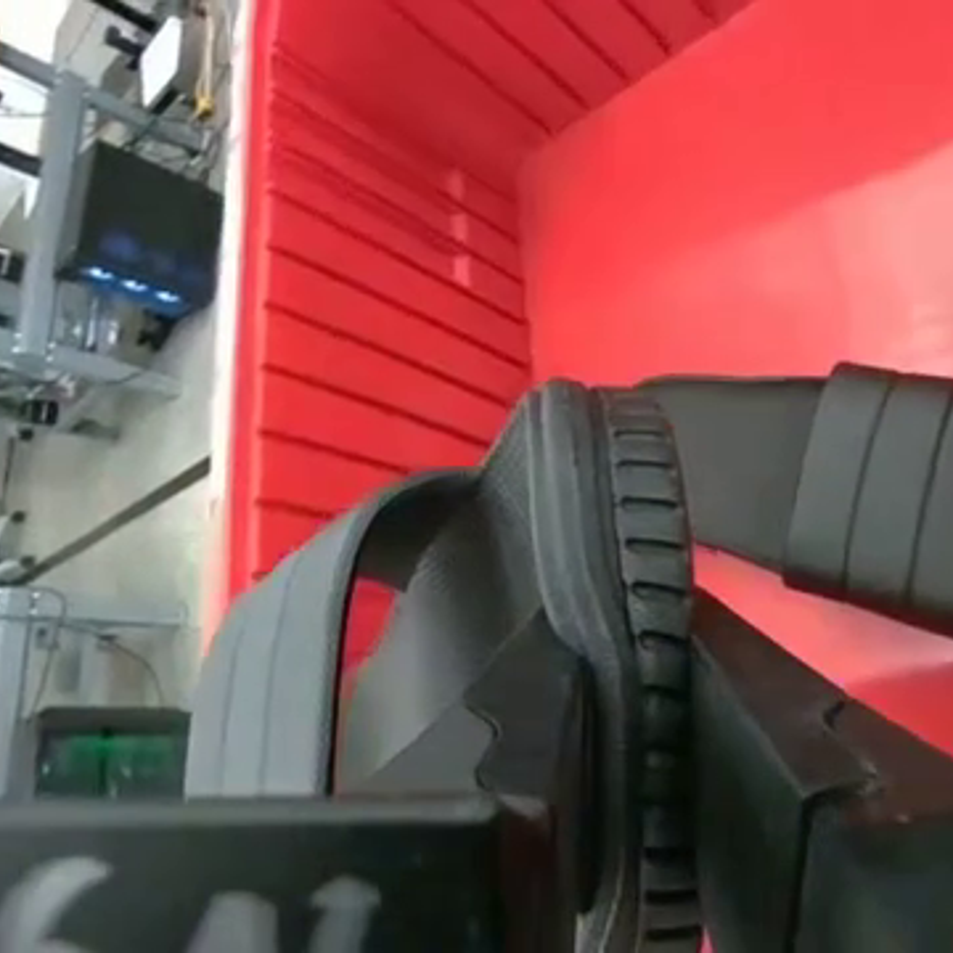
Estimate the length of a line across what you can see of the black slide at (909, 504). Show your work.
Real size ~ 9.5 cm
Edges: (876, 613), (949, 378)
Apparent size = sqrt((949 - 876)**2 + (613 - 378)**2) = 246 px
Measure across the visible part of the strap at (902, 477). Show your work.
Real size ~ 9.2 cm
Edges: (873, 606), (926, 376)
Apparent size = sqrt((926 - 873)**2 + (606 - 376)**2) = 236 px
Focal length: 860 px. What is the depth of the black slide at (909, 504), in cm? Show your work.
Distance = focal length * real size / apparent size = 860 * 9.5 / 246 = 33.2 cm
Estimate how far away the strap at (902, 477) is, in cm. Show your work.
Distance = focal length * real size / apparent size = 860 * 9.2 / 236 = 33.5 cm
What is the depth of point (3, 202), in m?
3.591
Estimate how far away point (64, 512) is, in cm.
404.3
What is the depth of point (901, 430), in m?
0.328
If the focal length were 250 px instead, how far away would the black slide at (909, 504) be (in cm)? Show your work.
Distance = focal length * real size / apparent size = 250 * 9.5 / 246 = 9.7 cm
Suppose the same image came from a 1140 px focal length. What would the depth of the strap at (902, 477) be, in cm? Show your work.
Distance = focal length * real size / apparent size = 1140 * 9.2 / 236 = 44.4 cm
